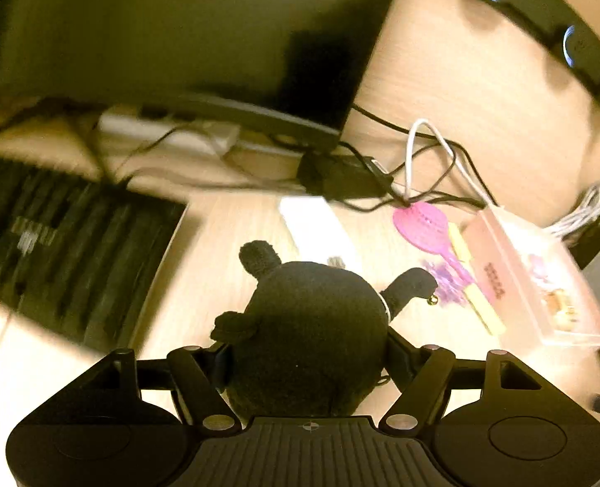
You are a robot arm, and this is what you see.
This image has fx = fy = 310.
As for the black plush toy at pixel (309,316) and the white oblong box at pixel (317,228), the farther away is the white oblong box.
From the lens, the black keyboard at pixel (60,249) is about 16.1 centimeters away.
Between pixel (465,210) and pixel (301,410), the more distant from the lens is pixel (465,210).
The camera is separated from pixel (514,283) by 27.3 centimeters.
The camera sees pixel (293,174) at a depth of 36.1 centimeters.
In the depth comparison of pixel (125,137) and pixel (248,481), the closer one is pixel (248,481).
